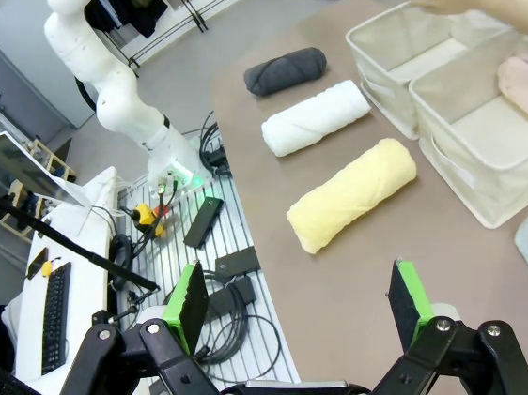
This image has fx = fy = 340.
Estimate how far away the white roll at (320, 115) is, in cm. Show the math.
Physical size ≈ 21.1 cm
Opposite edges: (266, 142), (362, 95)
Size in the image = √((362 - 266)² + (142 - 95)²) = 107 px
Depth = focal length · physical size / size in the image = 340 · 21.1 / 107 = 67.0 cm
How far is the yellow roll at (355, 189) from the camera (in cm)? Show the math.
Physical size ≈ 21.8 cm
Opposite edges: (296, 234), (407, 150)
Size in the image = √((407 - 296)² + (234 - 150)²) = 139 px
Depth = focal length · physical size / size in the image = 340 · 21.8 / 139 = 53.3 cm
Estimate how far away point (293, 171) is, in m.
0.684
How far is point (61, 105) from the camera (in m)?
3.790
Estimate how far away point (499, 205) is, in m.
0.406
